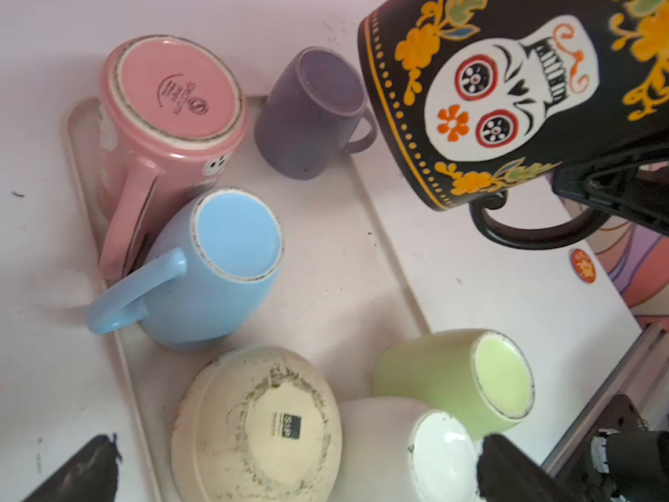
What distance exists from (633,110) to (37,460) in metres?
0.33

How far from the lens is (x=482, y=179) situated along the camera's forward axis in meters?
0.17

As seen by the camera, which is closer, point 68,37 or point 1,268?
point 1,268

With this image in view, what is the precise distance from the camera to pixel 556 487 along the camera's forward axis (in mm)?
80

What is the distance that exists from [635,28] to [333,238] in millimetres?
279

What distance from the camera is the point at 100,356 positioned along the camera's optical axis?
9.78 inches

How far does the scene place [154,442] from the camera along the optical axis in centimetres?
24.7

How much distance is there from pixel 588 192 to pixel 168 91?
0.763ft

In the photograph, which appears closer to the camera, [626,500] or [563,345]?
[626,500]

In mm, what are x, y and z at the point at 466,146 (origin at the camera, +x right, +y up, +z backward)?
(53, 40, -163)

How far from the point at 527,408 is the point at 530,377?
0.02m

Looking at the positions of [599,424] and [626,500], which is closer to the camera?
[626,500]

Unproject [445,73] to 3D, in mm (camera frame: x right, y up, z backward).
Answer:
(42, 64, -153)

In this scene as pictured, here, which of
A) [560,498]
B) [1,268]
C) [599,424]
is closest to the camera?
[560,498]

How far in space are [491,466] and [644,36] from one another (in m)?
0.13

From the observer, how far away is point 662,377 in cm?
59.2

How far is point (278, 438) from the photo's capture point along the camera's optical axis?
20.1cm

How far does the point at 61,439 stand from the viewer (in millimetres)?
223

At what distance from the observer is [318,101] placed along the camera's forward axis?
321 millimetres

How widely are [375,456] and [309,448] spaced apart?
0.151ft

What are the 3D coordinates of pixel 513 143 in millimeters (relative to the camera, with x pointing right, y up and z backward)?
(69, 40, -160)

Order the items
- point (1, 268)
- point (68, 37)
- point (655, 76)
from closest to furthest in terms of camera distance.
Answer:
point (655, 76), point (1, 268), point (68, 37)

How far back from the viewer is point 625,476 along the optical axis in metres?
0.42
